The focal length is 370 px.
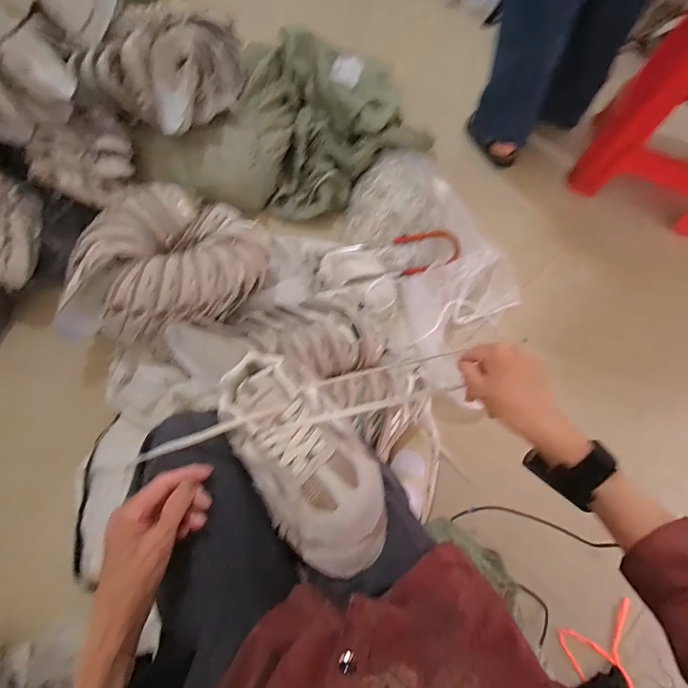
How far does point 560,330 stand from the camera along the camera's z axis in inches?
51.38

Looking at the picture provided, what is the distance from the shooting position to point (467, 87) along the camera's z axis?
121.7 centimetres

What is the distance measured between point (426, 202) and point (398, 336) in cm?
36.5

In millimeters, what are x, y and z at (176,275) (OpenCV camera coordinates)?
(-343, -143, 757)

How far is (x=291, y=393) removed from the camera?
42.7 centimetres

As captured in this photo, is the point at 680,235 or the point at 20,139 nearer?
the point at 20,139

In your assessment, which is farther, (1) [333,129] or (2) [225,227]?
(1) [333,129]

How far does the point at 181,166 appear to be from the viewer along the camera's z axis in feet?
2.954

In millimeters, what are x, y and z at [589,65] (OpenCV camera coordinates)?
(611, -695, 892)

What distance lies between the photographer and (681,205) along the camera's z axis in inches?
39.34

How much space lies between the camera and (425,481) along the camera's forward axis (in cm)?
75.9

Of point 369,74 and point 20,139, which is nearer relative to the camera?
point 20,139

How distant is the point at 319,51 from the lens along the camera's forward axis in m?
1.038

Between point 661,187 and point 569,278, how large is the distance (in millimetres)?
348

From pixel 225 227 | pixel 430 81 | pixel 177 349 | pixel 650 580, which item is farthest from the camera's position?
pixel 430 81

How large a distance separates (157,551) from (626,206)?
4.671ft

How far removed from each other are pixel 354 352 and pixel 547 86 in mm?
842

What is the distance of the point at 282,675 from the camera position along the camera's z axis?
33.3cm

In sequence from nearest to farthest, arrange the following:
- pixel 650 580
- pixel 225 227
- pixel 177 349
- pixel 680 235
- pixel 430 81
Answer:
pixel 650 580 < pixel 177 349 < pixel 225 227 < pixel 680 235 < pixel 430 81

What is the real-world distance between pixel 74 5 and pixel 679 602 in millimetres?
1433

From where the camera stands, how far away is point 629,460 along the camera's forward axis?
997 mm

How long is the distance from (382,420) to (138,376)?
561 millimetres

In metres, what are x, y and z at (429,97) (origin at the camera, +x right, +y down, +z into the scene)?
(0.297, -0.859, 1.252)
